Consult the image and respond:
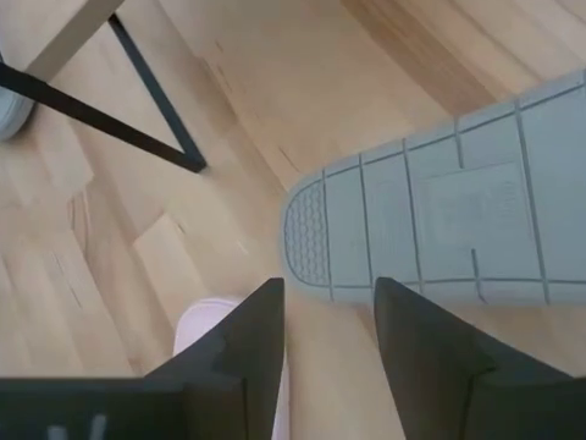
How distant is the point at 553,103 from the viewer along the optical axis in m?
0.162

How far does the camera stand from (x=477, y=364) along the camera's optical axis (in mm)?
61

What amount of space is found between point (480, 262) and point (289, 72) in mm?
194

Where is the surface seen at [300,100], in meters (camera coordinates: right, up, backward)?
(0.006, 0.086, -0.286)

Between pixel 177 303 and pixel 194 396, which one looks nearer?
pixel 194 396

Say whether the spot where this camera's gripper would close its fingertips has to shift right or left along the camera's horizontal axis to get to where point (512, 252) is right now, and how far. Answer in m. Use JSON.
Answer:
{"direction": "right", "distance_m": 0.082}

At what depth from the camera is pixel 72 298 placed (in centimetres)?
35.0

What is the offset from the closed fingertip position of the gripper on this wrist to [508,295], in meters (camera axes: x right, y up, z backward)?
(0.082, -0.013, -0.060)

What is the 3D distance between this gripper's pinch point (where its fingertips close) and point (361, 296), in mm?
104

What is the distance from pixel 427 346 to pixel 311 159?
0.700 ft

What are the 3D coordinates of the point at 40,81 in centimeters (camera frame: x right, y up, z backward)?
(-11.8, 6.5, -18.5)

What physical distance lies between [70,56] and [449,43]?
0.711 ft

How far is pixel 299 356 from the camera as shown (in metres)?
0.260

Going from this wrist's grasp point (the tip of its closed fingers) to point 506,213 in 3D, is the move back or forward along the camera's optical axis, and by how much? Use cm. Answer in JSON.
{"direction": "forward", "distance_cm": 6.1}

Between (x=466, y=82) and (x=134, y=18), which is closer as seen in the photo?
(x=466, y=82)

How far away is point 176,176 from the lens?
321 millimetres

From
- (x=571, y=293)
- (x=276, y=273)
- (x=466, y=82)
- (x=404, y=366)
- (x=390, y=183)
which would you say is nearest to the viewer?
(x=404, y=366)

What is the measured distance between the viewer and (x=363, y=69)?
270 millimetres

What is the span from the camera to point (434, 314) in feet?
0.265

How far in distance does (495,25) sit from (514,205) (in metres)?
0.137

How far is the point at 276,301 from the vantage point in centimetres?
8.8

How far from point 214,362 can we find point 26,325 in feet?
1.300

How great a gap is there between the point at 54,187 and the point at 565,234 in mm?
408

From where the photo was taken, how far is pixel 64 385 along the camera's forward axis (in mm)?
34

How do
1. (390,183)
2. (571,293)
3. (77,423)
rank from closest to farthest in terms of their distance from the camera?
1. (77,423)
2. (571,293)
3. (390,183)

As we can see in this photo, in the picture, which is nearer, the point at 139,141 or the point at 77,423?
the point at 77,423

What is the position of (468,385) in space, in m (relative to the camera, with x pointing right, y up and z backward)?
(0.027, -0.026, -0.060)
